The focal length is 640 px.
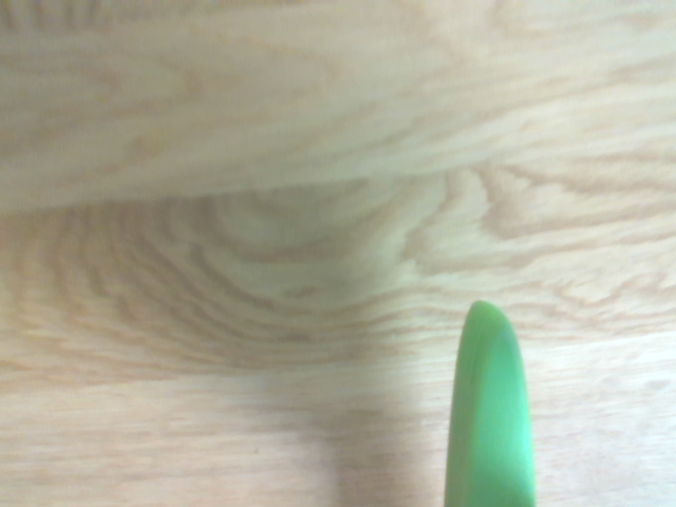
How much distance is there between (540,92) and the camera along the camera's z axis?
7.03 inches

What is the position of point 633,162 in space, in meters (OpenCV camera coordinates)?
(0.081, -0.024, 0.178)

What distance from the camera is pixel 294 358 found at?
0.585ft

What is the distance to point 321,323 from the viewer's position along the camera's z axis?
17.8cm

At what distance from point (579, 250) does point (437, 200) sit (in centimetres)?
4.1

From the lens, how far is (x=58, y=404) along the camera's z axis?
0.179 m

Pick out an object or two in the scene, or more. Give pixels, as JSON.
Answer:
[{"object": "scissor", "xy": [486, 412]}]

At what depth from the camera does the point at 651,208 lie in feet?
0.584

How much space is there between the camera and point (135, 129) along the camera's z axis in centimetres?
17.9

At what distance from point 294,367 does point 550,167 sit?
0.090 metres

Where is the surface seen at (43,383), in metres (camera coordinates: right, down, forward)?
(-0.082, 0.038, 0.179)

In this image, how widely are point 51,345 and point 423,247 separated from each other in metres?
0.107

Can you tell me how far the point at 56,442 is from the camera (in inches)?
7.02

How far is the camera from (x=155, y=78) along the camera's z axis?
7.07 inches

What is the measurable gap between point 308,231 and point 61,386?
8.0 cm
